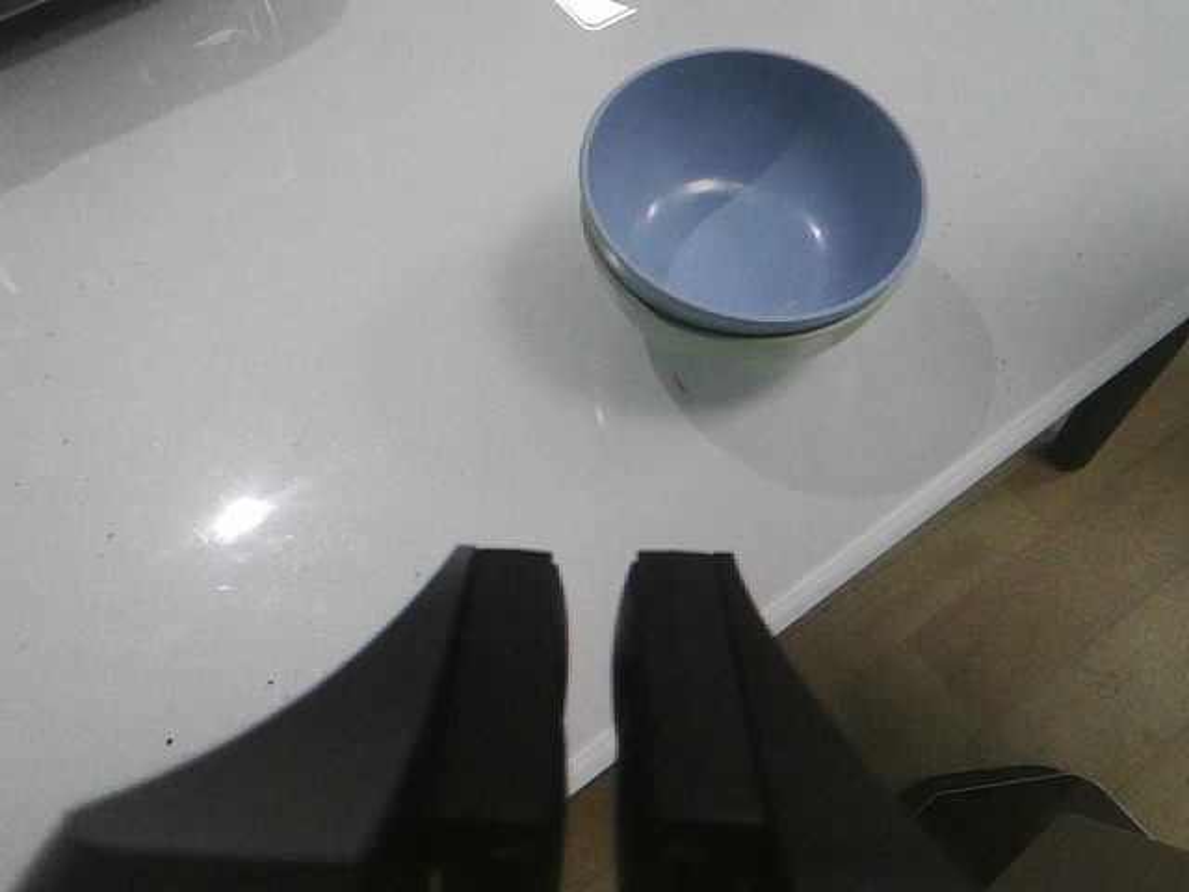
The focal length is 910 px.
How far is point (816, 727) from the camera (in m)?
0.082
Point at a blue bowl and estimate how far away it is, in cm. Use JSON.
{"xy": [753, 194], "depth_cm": 41.2}
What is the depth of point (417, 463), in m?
0.373
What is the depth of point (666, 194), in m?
0.405
